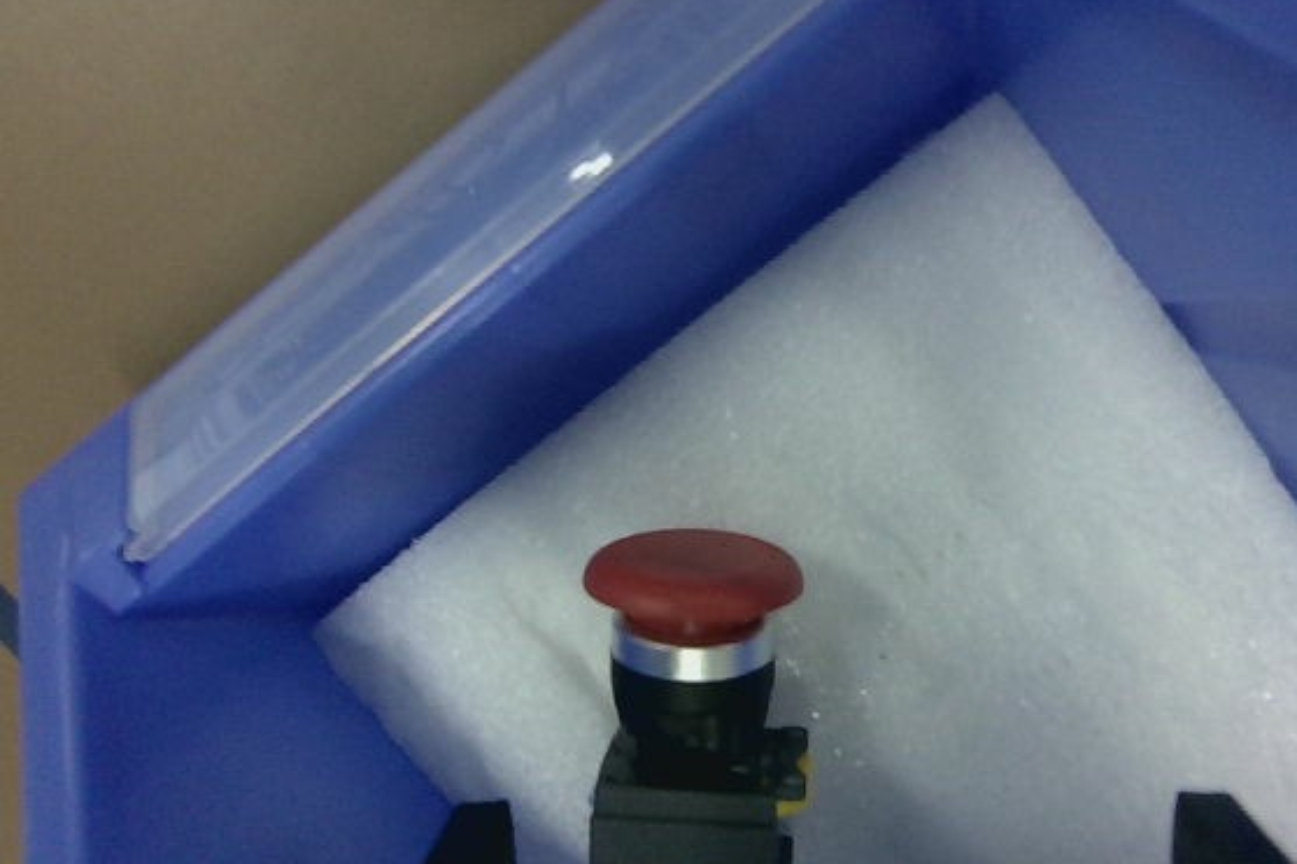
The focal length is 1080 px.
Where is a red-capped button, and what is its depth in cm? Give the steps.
Pixel: (695, 588)
Endpoints: (585, 588), (802, 588)
Span in the image = 802 - 585 = 217 px
True span ≈ 3.6 cm
Distance = focal length · true span / span in the image = 1080 · 3.6 / 217 = 17.9 cm
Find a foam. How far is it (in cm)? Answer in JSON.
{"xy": [1074, 611], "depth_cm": 21.0}
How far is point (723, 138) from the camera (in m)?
0.170
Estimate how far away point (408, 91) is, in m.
0.231
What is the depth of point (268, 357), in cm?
18.1
